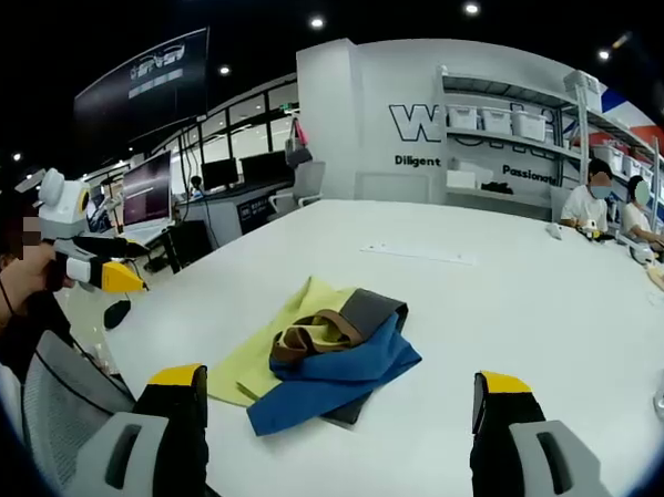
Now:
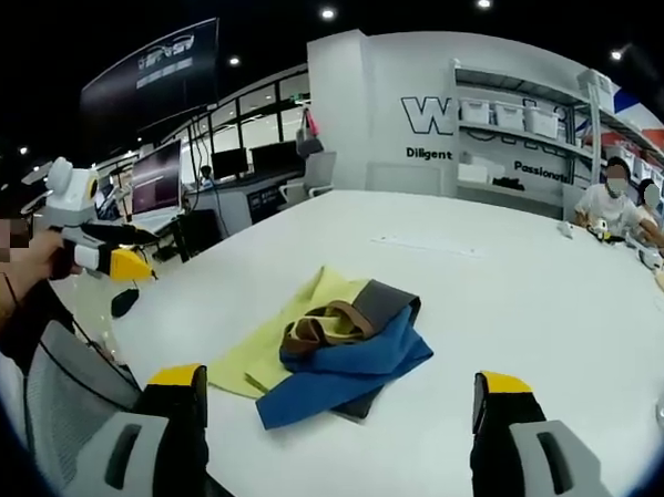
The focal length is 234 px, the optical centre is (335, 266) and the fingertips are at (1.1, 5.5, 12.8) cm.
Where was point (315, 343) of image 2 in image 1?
[303, 351]
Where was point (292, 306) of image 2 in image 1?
[281, 316]
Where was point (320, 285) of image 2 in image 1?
[308, 294]
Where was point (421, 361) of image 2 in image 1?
[409, 366]
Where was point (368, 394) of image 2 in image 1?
[357, 400]
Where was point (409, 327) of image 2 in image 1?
[396, 333]
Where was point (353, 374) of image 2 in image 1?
[341, 381]
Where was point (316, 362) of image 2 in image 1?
[305, 370]
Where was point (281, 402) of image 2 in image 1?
[271, 409]
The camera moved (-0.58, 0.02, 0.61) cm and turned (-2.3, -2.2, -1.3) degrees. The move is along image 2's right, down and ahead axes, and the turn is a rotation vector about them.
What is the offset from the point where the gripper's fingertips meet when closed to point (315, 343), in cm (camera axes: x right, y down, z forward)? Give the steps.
Match in image 1: (303, 351)
Lens distortion: small
With the camera's turn undone = (303, 351) rotated by (2.3, 2.2, 1.3) degrees = (311, 340)
Parallax in x = 311 - 315 = -4 px, too small to triangulate
Depth by eye ≈ 23.2 cm
Right of the camera ≈ -2.1 cm
Down from the camera ≈ 8.0 cm
Offset = (right, down, depth) - fingertips = (-2.1, 8.0, 23.2) - (1.1, 5.5, 12.8) = (-3.2, 2.5, 10.4) cm
Between the fingers? no
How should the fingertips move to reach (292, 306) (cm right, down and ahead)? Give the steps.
Match in image 1: (281, 316)
Lens distortion: small
With the camera's turn undone = (281, 316) rotated by (2.3, 2.2, 1.3) degrees = (290, 305)
Parallax in x = 290 - 292 = -2 px, too small to triangulate
Depth by eye ≈ 36.6 cm
Right of the camera ≈ -7.0 cm
Down from the camera ≈ 6.4 cm
Offset = (right, down, depth) - fingertips = (-7.0, 6.4, 36.6) - (1.1, 5.5, 12.8) = (-8.1, 0.9, 23.8) cm
Between the fingers? no
